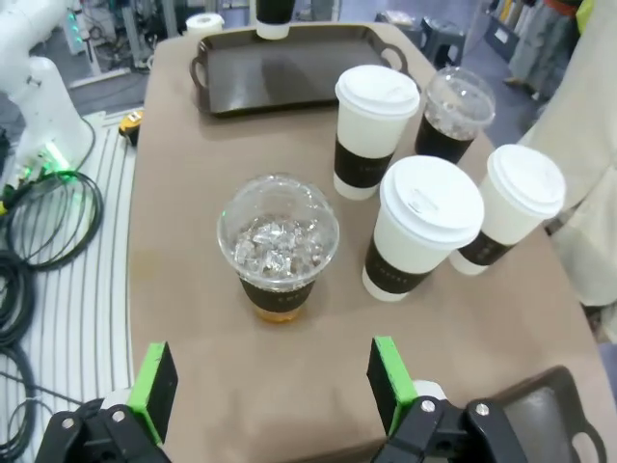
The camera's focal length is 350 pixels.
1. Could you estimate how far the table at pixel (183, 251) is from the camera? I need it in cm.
40.9 centimeters
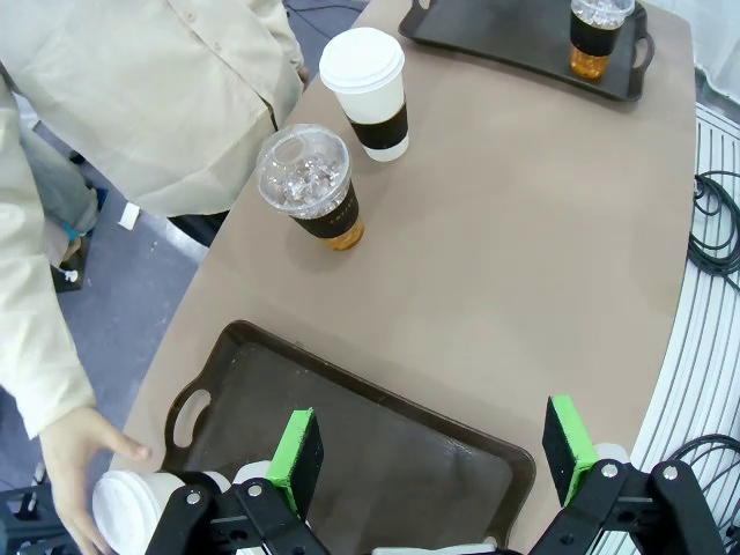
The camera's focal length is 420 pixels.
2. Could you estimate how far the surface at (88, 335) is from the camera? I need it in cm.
158.8 centimeters
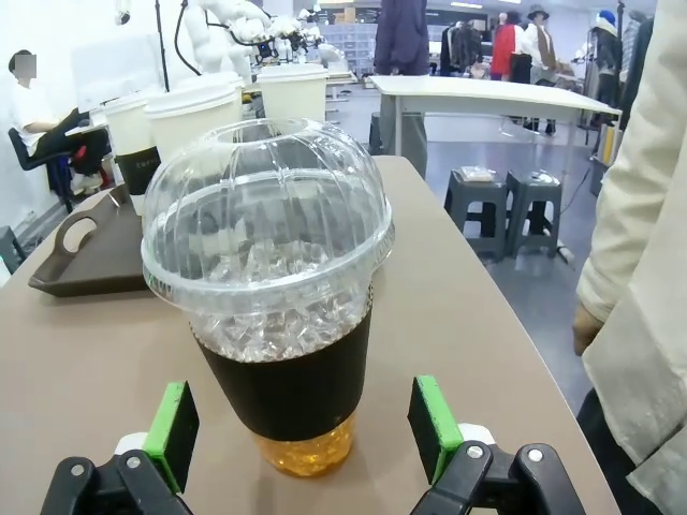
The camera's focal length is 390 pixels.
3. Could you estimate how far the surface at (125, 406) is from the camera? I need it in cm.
23.8 centimeters
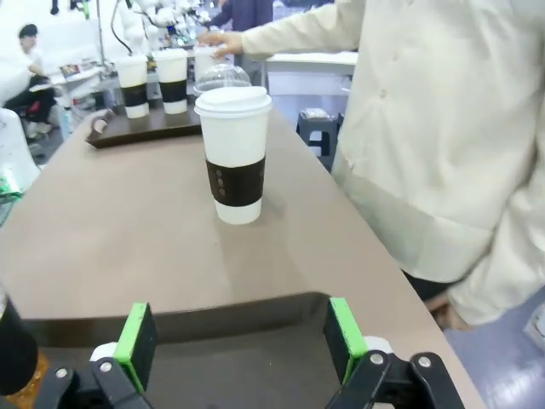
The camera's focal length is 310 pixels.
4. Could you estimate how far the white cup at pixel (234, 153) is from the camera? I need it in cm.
34.4 centimeters
